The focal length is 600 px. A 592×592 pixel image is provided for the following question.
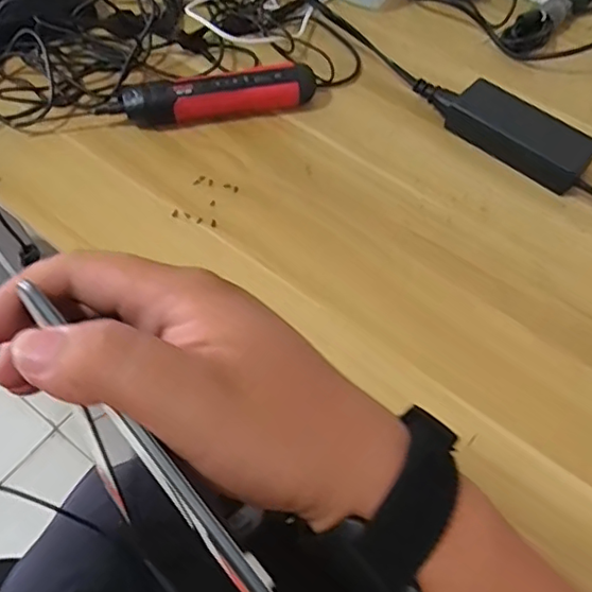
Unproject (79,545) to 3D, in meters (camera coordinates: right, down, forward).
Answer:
(-0.180, 0.208, 0.497)

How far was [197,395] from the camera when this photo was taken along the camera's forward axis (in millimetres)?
168

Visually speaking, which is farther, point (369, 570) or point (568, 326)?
point (568, 326)

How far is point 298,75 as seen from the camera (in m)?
0.544

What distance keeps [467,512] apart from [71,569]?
39.9 cm

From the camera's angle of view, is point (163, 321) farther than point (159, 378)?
Yes

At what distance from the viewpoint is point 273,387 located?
0.179 meters

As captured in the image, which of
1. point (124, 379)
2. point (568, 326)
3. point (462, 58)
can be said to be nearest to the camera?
point (124, 379)

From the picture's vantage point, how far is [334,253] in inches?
19.75

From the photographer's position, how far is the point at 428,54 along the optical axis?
591 mm

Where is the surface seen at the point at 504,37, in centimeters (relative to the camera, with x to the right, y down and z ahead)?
(21.1, -26.1, 60.6)

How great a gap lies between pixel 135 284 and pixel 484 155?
0.424 meters

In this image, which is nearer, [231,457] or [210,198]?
[231,457]

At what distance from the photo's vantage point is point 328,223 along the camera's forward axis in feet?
1.674

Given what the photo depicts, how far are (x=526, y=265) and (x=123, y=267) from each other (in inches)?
14.74

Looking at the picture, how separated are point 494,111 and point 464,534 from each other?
1.424 feet

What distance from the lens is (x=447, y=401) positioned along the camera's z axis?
434 mm

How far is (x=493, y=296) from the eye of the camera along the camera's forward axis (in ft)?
1.576

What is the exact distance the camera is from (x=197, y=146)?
21.43 inches

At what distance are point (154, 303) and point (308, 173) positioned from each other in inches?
14.09

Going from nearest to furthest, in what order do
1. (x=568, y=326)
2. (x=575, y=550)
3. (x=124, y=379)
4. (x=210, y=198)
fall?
(x=124, y=379), (x=575, y=550), (x=568, y=326), (x=210, y=198)

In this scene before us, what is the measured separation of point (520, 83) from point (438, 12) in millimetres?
130

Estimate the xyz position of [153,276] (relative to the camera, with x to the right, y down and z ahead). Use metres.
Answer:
(-0.049, -0.007, 0.204)
